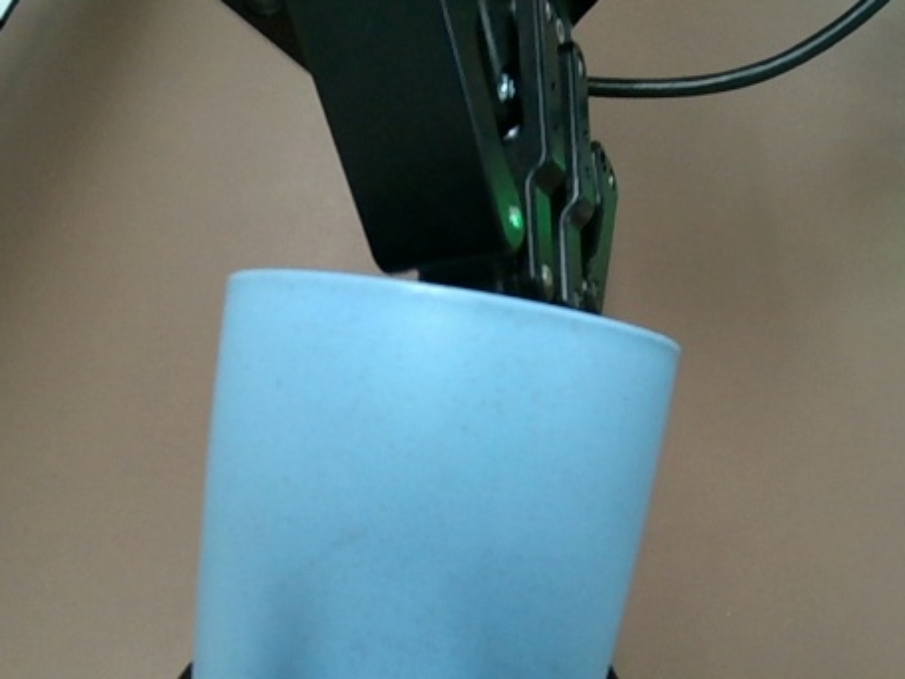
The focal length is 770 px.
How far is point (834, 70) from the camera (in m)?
0.784
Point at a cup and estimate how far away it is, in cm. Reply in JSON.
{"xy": [432, 452], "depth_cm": 10.3}
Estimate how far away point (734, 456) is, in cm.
54.8
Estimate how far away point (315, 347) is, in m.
0.104
